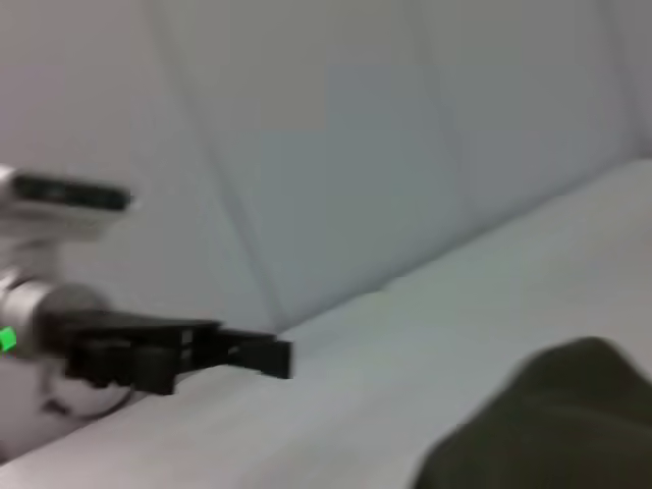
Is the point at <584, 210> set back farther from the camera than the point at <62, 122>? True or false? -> true
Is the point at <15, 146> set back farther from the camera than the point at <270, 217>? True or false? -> false
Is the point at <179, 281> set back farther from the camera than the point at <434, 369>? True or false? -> true
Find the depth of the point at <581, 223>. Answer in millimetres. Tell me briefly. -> 916 mm.
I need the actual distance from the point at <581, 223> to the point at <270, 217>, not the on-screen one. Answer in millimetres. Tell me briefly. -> roughly 458 mm
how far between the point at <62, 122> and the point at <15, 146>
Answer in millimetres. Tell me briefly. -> Around 62 mm, point to point.
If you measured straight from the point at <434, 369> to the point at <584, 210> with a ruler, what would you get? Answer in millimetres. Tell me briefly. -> Best guess: 473 mm.
